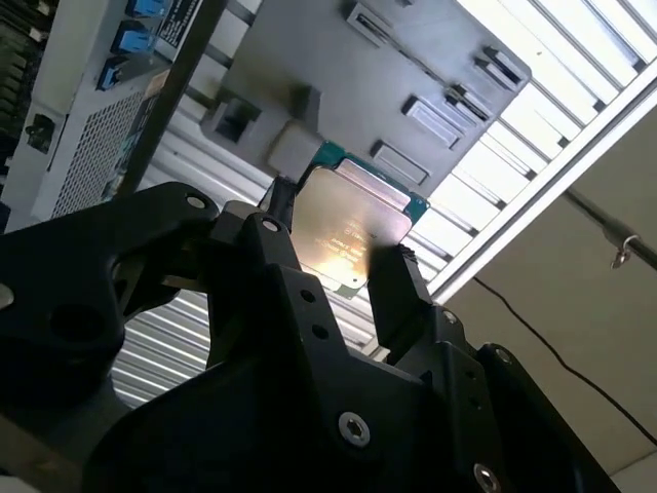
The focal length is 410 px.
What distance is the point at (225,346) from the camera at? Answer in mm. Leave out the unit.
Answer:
90
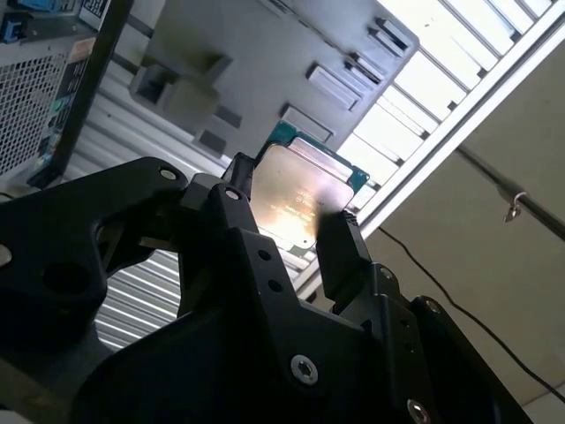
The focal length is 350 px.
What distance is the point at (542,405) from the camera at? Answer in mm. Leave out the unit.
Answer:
2141
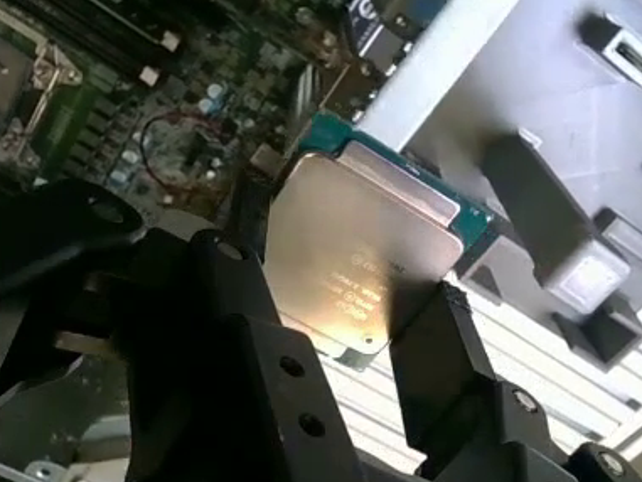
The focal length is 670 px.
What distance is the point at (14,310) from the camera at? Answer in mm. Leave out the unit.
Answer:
86
